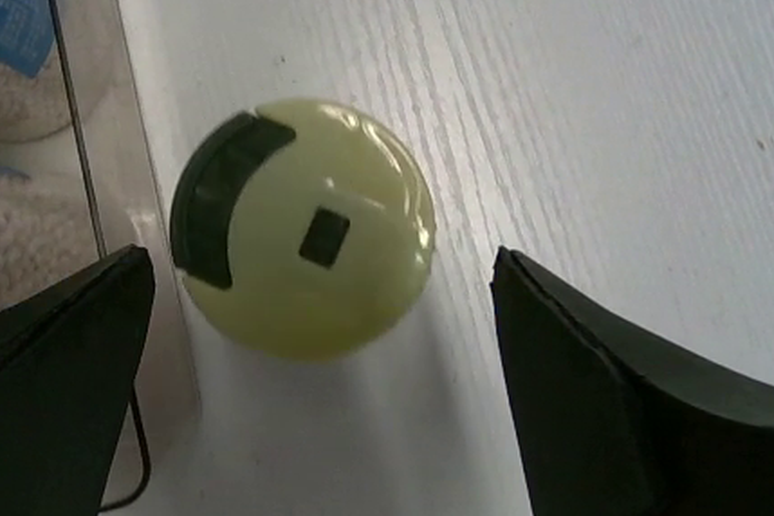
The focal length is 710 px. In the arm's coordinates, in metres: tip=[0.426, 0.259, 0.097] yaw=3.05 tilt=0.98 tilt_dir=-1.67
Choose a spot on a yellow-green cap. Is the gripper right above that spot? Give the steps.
Yellow-green cap: at (304, 208)
Where the gripper would land: (320, 266)
Gap right in the picture ≈ -0.002 m
Gap up in the picture ≈ 0.011 m
Picture right, in the arm's axes = (cos(yaw), sin(yaw)) = (cos(3.05), sin(3.05)) = (-0.996, 0.091)
Picture up, in the arm's axes = (-sin(yaw), cos(yaw)) = (-0.091, -0.996)
Move = gap right × picture right + gap up × picture up = -0.002 × (-0.996, 0.091) + 0.011 × (-0.091, -0.996) = (0.001, -0.011) m
Goal = tip + move = (0.426, 0.259) + (0.001, -0.011) = (0.427, 0.248) m
Distance to move = √(0.001² + (-0.011)²) = 0.011 m
Lined up (within 0.02 m)? 0.011 < 0.02, so yes
